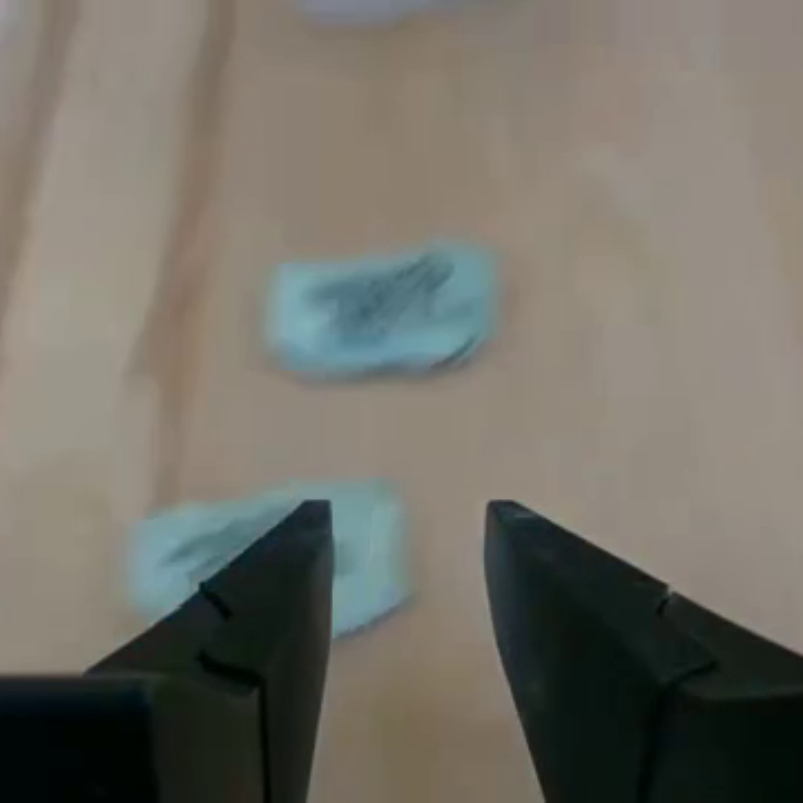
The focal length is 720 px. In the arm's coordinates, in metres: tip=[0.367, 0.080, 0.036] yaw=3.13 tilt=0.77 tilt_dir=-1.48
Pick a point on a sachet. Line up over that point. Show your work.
Sachet: at (366, 554)
Going straight down, the gripper lands at: (407, 576)
Error right in the picture ≈ -0.008 m
Error up in the picture ≈ 0.005 m
Picture right, in the arm's axes = (cos(yaw), sin(yaw)) = (cos(3.13), sin(3.13)) = (-1.000, 0.012)
Picture up, in the arm's axes = (-sin(yaw), cos(yaw)) = (-0.012, -1.000)
Move = error right · picture right + error up · picture up = -0.008 · (-1.000, 0.012) + 0.005 · (-0.012, -1.000) = (0.008, -0.005) m
Target = tip + move = (0.367, 0.080) + (0.008, -0.005) = (0.375, 0.075) m
Length of the move = √(0.008² + (-0.005)²) = 0.009 m
Already lined up (within 0.02 m)? 0.009 < 0.02, so yes
